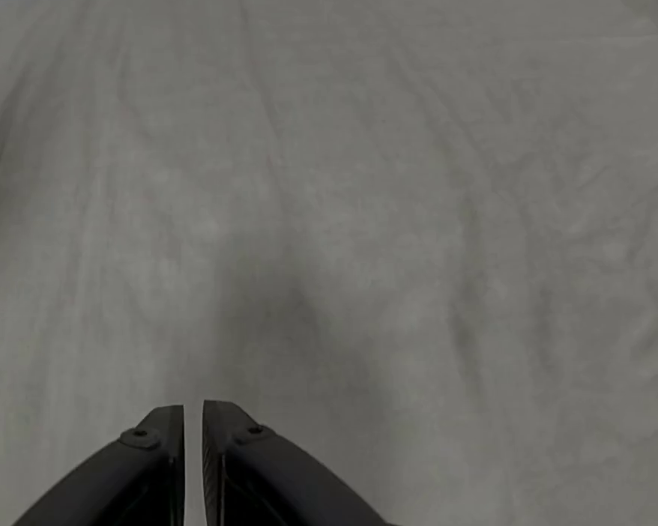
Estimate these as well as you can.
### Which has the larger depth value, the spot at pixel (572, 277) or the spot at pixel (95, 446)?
the spot at pixel (572, 277)

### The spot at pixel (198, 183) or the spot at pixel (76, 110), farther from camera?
Farther: the spot at pixel (76, 110)

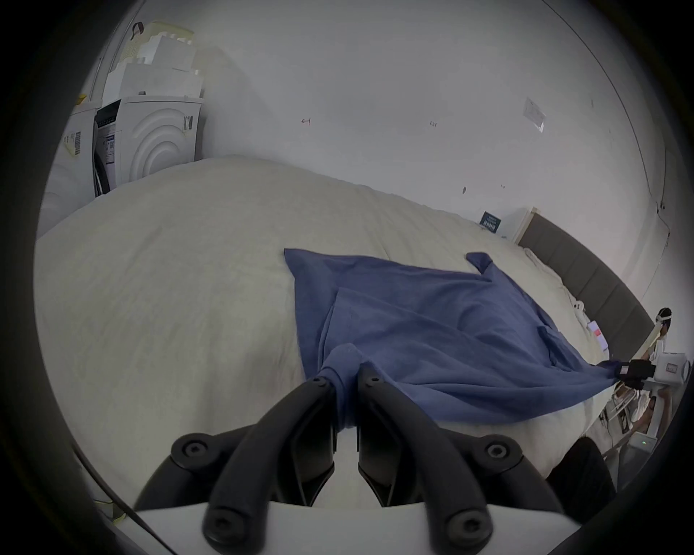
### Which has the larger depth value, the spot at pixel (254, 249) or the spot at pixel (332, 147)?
the spot at pixel (332, 147)

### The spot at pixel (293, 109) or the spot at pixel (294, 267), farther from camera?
Farther: the spot at pixel (293, 109)

